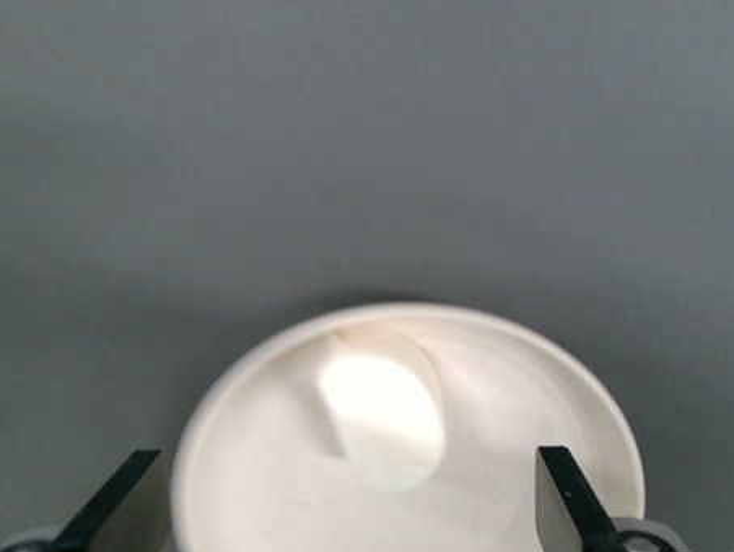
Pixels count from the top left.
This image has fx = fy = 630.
What's the distance from my viewpoint to the bun at x=386, y=416?
28.5cm
What's the distance from my viewpoint to the plate at x=235, y=505?
29.1cm
What's the distance from my viewpoint to pixel x=179, y=482?
27.6cm
What's the distance from my viewpoint to pixel x=292, y=528?
30.0cm
What's the distance from my viewpoint to pixel x=467, y=404?
28.1cm
What's the distance from my viewpoint to pixel x=34, y=357?
29.1cm
what is the distance from camera to pixel x=21, y=238 minus the distance to pixel x=567, y=549
14.9cm
If I'm looking through this camera, how far away is pixel x=345, y=313?
26.1cm
